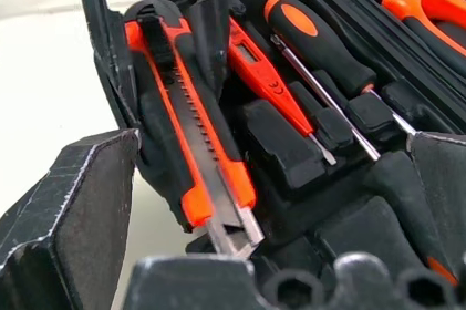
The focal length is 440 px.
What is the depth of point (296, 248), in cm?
19.6
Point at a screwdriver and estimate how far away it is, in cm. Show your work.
Position in the image: (291, 19)
Edges: (311, 64), (338, 36)
Span in the image = √((338 - 311)² + (64 - 36)²) = 39 px
Physical span ≈ 2.2 cm
Distance = focal length · physical span / span in the image = 440 · 2.2 / 39 = 24.8 cm
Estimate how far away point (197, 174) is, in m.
0.19
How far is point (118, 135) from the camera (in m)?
0.09
